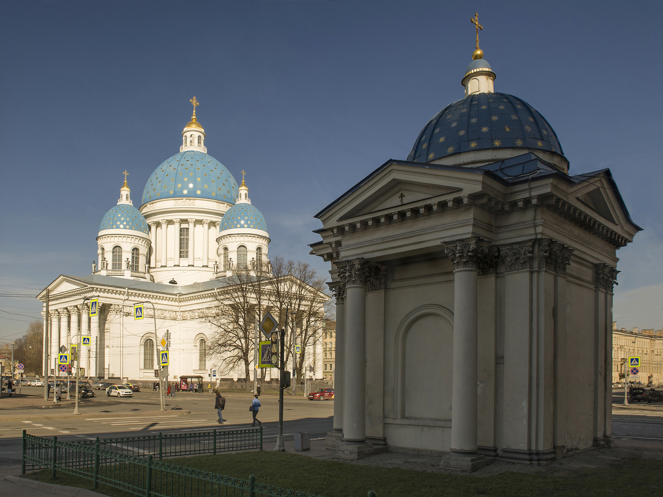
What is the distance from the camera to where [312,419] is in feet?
107

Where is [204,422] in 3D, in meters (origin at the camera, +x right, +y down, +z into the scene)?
(-6.13, 8.40, 28.84)

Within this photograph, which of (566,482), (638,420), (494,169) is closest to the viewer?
(566,482)

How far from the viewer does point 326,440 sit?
59.8 ft

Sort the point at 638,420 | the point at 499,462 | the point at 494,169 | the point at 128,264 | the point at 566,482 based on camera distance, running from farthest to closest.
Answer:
the point at 128,264 → the point at 638,420 → the point at 494,169 → the point at 499,462 → the point at 566,482

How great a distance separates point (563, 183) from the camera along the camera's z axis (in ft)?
48.1

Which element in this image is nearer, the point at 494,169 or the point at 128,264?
the point at 494,169

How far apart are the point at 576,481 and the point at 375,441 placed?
6.32 meters

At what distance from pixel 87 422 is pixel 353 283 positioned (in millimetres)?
18492

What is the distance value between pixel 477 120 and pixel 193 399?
3896 centimetres

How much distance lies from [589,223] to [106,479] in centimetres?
1351

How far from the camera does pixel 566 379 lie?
612 inches

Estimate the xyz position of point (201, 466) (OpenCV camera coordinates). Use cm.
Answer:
(-300, 502, 1374)

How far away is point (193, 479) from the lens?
477 inches

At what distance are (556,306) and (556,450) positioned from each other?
3493mm

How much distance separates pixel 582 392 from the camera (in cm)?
1644

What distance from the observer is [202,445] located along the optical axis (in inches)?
688

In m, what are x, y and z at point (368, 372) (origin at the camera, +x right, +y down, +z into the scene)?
(1.10, 3.70, 17.86)

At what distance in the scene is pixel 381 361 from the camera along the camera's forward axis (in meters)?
17.6

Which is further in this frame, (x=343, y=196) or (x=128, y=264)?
(x=128, y=264)

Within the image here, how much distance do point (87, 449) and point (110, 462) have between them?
0.79m

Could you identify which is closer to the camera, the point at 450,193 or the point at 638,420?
the point at 450,193

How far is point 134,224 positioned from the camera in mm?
79365
